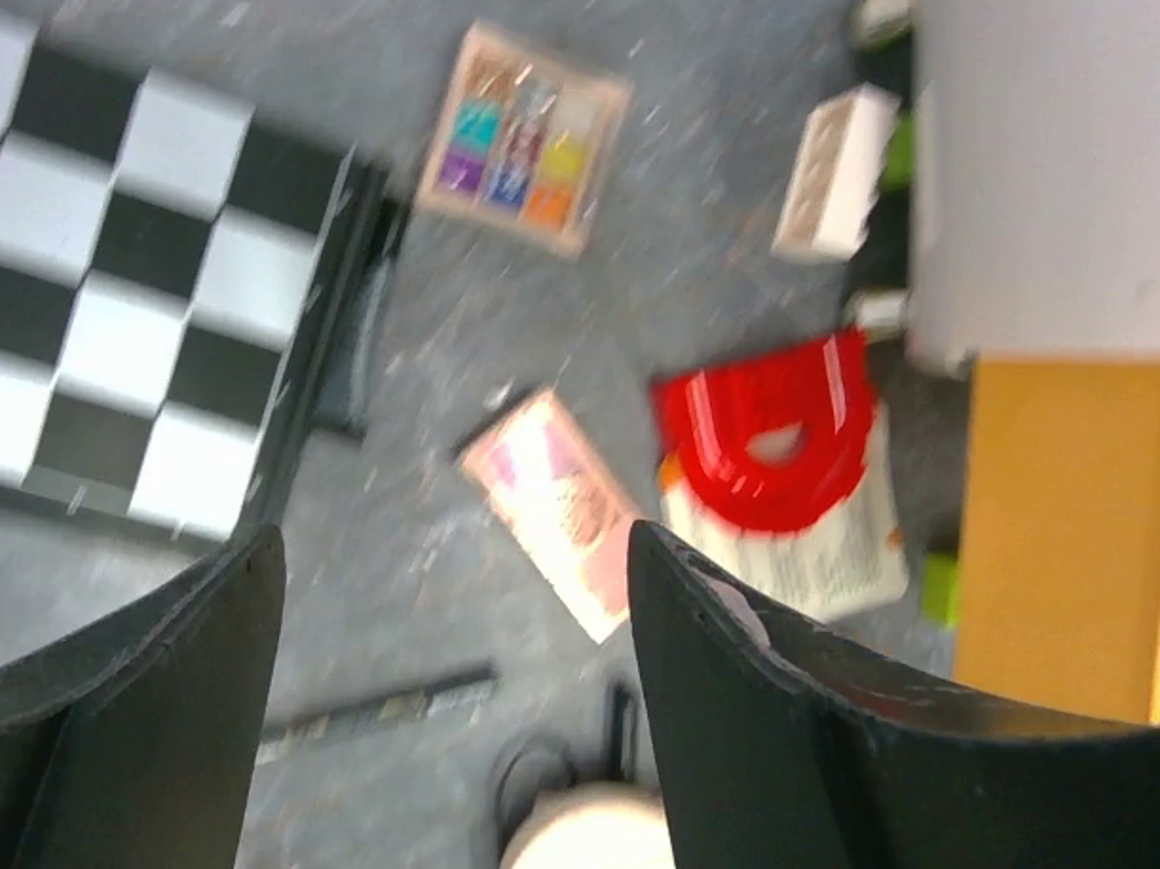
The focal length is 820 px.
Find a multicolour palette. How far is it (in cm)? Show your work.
Pixel: (530, 118)
Edges: (497, 224), (553, 56)
Size in pixels = sqrt((553 - 497)^2 + (224 - 56)^2) = 177 px
Real size ≈ 7.2 cm
Depth = focal length * real size / size in pixels = 820 * 7.2 / 177 = 33.4 cm
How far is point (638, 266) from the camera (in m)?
0.351
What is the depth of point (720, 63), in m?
0.347
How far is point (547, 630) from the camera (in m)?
0.364
